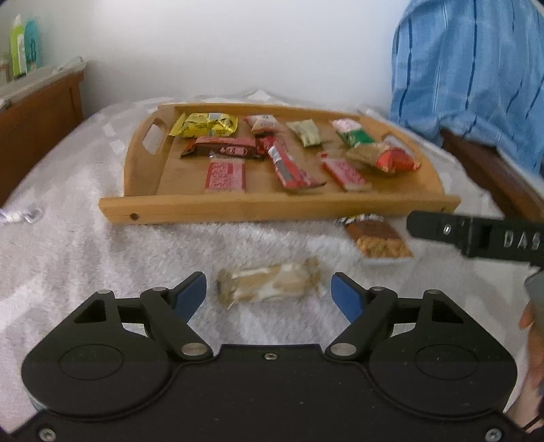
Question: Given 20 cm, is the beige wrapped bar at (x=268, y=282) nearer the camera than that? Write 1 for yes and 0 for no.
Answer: 1

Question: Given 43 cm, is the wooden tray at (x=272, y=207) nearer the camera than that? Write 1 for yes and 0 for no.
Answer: 1

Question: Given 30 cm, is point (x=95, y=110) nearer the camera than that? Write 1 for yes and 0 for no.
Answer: 0

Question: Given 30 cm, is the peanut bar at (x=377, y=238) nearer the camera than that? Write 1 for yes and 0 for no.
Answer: 1

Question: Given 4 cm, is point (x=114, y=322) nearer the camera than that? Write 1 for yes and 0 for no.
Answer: 0

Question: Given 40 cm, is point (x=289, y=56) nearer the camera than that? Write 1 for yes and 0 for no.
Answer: 0

